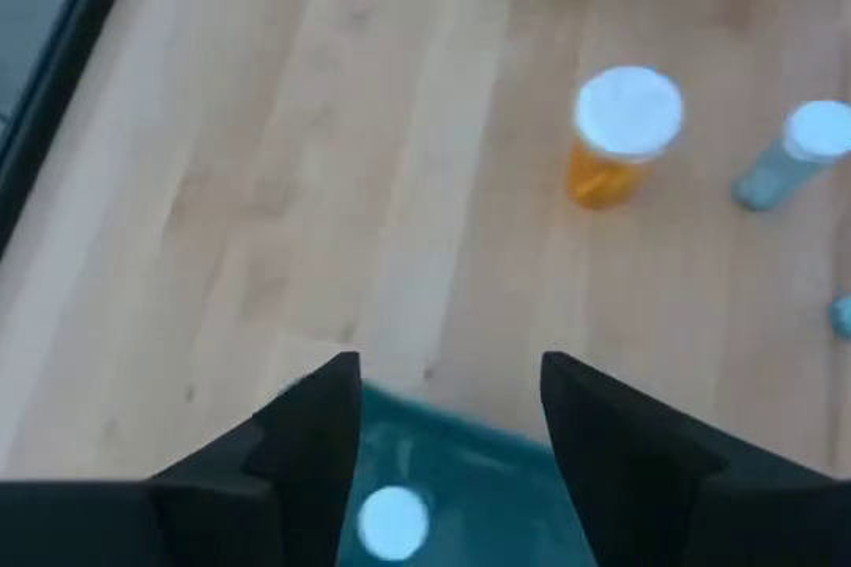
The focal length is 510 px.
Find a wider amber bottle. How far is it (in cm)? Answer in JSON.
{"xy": [629, 101], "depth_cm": 22.4}
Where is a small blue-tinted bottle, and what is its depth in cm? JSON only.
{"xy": [824, 128], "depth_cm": 21.2}
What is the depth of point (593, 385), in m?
0.086
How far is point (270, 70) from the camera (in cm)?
34.3
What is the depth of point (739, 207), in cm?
26.9
